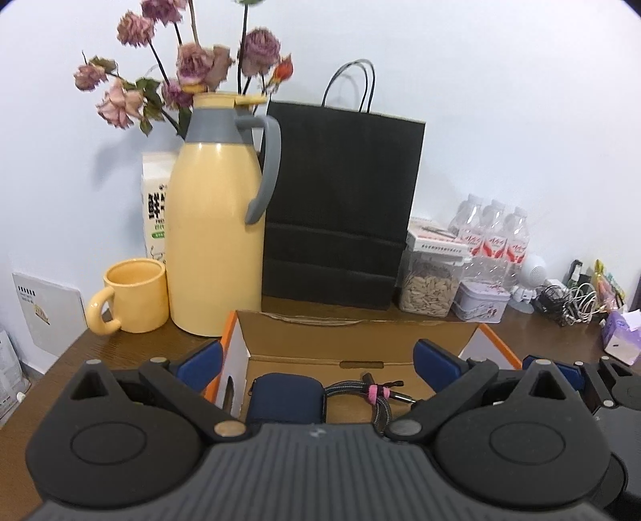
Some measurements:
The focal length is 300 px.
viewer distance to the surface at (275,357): 356 mm
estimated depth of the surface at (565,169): 517 mm
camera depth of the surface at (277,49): 321 mm
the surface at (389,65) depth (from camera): 469 mm
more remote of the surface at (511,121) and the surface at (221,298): the surface at (511,121)
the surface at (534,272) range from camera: 549 mm
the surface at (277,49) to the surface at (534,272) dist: 663 mm
